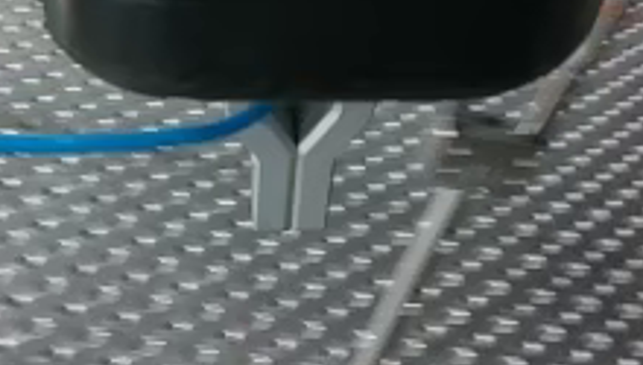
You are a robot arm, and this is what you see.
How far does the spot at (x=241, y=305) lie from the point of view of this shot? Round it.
approx. 35 centimeters
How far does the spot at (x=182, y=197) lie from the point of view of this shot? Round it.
approx. 39 centimeters
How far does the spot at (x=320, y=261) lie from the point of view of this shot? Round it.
approx. 38 centimeters
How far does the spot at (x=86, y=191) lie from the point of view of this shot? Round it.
approx. 37 centimeters
